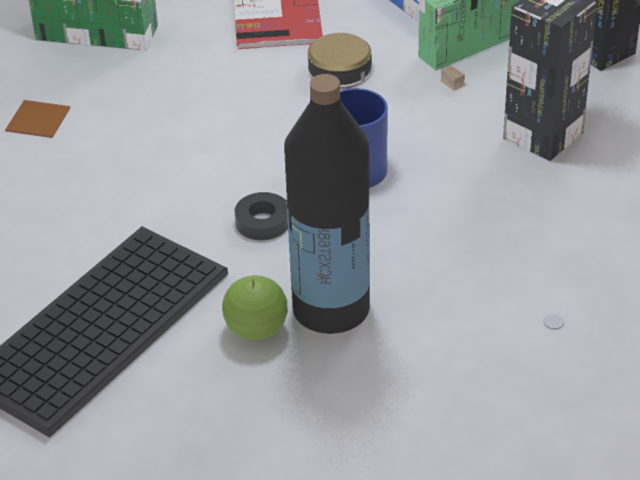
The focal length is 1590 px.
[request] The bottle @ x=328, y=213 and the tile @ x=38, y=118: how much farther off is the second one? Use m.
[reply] Approximately 0.4 metres.
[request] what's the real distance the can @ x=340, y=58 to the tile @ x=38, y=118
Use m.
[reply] Approximately 0.4 metres.
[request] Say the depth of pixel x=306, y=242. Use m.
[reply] Approximately 1.7 metres.
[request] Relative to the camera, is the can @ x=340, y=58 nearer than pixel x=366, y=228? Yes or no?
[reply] No.
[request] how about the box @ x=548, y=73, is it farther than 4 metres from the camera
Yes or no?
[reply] No.
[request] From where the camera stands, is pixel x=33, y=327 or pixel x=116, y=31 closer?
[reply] Pixel x=33, y=327.
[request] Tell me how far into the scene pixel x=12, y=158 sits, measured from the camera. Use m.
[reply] Approximately 2.0 metres.
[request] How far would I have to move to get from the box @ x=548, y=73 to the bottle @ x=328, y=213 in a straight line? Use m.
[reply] Approximately 0.4 metres.
